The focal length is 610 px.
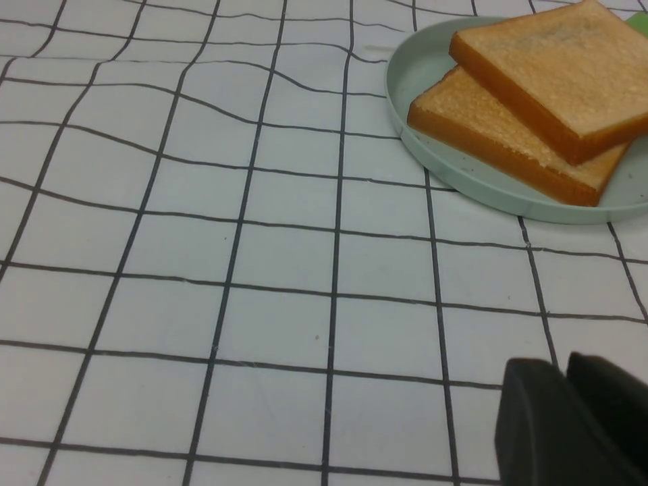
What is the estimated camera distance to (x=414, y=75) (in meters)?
0.39

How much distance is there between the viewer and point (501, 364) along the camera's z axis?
0.854ft

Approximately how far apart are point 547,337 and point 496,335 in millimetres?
23

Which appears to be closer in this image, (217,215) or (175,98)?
(217,215)

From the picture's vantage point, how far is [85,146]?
0.31 m

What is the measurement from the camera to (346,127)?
0.36m

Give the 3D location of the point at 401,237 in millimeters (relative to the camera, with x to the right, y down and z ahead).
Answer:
(39, -3, 303)

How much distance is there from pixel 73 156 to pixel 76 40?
12.0 cm

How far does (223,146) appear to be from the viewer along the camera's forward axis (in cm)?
33.4

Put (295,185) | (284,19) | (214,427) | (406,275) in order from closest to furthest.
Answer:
(214,427)
(406,275)
(295,185)
(284,19)

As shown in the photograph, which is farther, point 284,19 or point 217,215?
point 284,19

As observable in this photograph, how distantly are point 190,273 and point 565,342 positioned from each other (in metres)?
0.17

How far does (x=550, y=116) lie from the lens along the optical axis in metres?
0.33

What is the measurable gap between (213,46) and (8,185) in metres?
0.16

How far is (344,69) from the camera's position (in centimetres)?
39.6

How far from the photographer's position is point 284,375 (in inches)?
9.68

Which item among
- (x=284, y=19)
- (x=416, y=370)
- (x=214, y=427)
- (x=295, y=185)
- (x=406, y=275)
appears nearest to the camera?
(x=214, y=427)

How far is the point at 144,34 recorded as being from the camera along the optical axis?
399 mm

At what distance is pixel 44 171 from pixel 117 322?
0.10m

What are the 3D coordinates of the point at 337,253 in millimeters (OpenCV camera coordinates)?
(7, 5, 292)

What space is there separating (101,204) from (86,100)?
7.0 cm

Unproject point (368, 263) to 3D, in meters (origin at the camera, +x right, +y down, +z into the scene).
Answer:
(0.021, 0.010, 0.290)

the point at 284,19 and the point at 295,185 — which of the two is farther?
the point at 284,19
